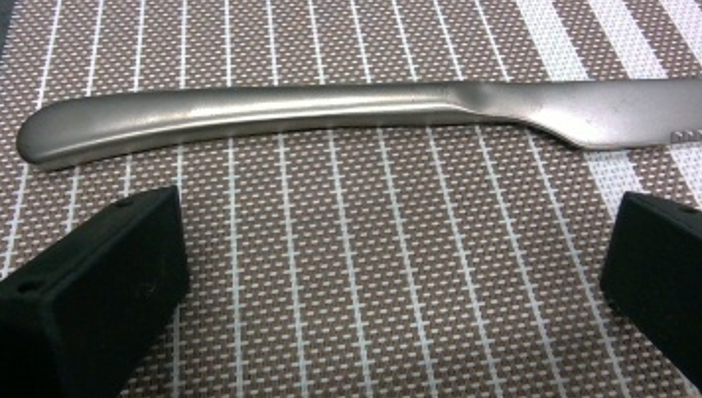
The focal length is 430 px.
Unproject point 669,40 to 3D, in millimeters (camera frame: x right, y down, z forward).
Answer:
(95, -47, 125)

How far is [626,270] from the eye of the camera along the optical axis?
3.12 inches

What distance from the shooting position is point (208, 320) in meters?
0.093

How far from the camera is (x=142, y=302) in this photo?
0.234 feet

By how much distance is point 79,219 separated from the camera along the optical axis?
102 millimetres

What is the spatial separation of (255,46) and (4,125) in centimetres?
7.0

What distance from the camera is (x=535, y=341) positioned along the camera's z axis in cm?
9.0

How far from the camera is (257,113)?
0.107 meters

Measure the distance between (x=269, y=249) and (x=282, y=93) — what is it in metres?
0.040

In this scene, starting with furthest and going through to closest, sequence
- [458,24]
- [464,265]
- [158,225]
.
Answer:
[458,24] → [464,265] → [158,225]

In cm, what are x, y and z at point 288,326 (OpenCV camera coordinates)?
(-1.3, 2.7, 9.2)

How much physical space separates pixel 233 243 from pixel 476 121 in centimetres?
6.8

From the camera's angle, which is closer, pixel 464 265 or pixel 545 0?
pixel 464 265

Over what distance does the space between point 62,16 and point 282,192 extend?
0.305 feet

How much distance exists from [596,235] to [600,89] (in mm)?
40

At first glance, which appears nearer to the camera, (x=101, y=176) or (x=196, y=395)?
(x=196, y=395)

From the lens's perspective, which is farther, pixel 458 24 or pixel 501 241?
pixel 458 24

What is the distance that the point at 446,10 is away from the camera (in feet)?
0.426

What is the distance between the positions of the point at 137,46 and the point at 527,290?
0.408 ft

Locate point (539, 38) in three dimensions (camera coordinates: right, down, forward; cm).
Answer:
(5.6, -4.8, 12.5)

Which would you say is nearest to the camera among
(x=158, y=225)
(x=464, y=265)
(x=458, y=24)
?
(x=158, y=225)

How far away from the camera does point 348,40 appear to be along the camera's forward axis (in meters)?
0.125

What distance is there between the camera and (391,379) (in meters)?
0.088
